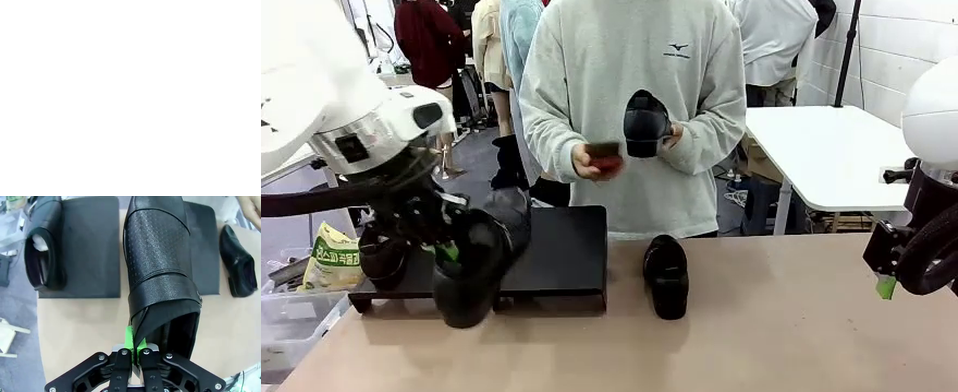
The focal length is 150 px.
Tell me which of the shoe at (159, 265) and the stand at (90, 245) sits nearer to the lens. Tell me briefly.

Closer: the shoe

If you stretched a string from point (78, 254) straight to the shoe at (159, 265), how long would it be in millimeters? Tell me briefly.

Close to 262 millimeters.

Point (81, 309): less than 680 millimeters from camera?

Yes.

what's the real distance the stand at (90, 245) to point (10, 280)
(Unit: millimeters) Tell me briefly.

1502 millimeters or so.

